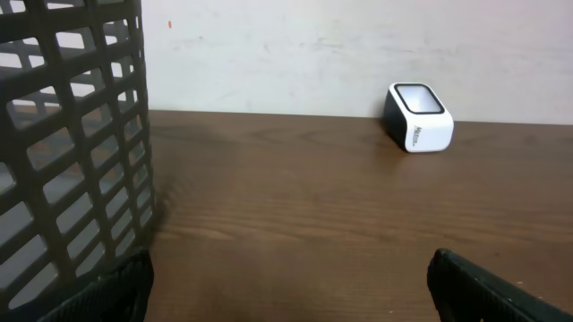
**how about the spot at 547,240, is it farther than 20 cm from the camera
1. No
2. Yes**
2.

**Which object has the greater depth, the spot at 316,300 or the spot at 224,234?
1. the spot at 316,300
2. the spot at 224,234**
2.

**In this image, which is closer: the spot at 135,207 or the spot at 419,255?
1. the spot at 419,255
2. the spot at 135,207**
2.

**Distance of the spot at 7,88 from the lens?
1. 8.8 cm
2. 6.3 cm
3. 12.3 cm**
3.

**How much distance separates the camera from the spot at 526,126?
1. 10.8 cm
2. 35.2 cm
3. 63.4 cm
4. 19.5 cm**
3.

